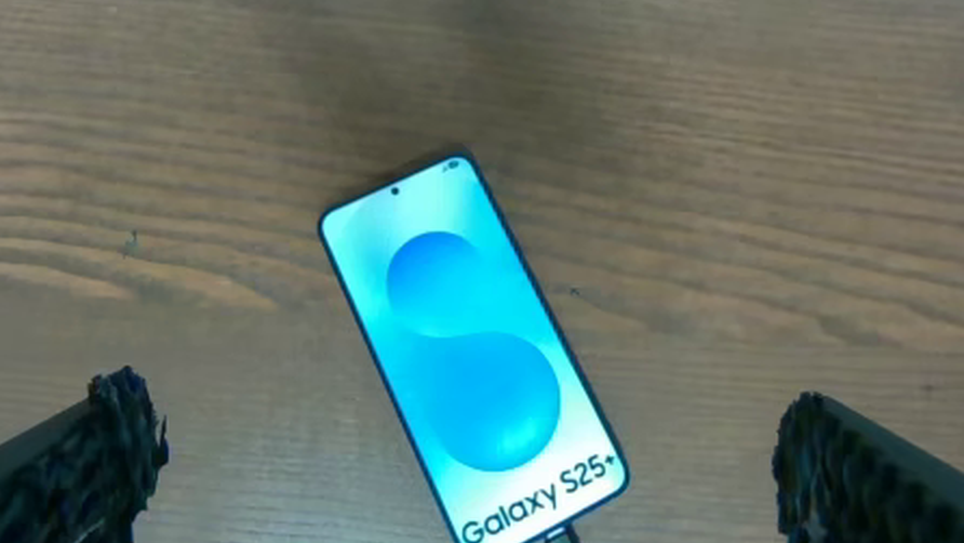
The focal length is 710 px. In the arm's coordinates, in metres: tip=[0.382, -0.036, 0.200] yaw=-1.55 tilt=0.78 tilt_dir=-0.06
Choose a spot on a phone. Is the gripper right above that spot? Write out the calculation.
Phone: pixel (517, 453)
Spot straight below the gripper: (425, 423)
Offset right in the picture ≈ 0.037 m
Offset up in the picture ≈ -0.011 m
Picture right, in the arm's axes = (cos(yaw), sin(yaw)) = (cos(-1.55), sin(-1.55)) = (0.021, -1.000)
Picture up, in the arm's axes = (-sin(yaw), cos(yaw)) = (1.000, 0.021)
Move = offset right * picture right + offset up * picture up = 0.037 * (0.021, -1.000) + (-0.011) * (1.000, 0.021) = (-0.010, -0.037) m
Target = tip + move = (0.382, -0.036) + (-0.010, -0.037) = (0.372, -0.073) m
Length of the move = sqrt((-0.010)^2 + (-0.037)^2) = 0.038 m
Lined up (within 0.02 m)? 0.038 >= 0.02, so no
